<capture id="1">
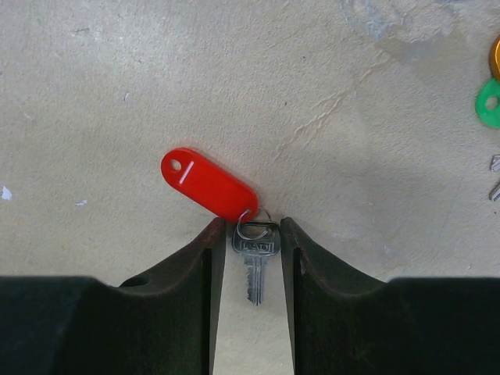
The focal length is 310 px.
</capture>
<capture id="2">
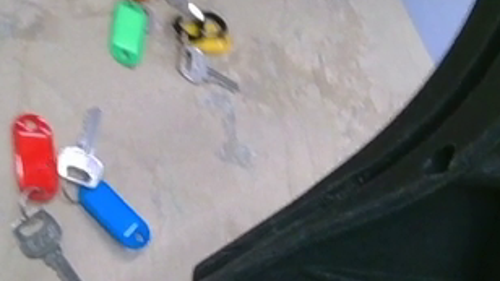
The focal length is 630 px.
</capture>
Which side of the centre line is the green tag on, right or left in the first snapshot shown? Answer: Right.
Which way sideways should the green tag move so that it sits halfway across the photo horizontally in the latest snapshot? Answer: Right.
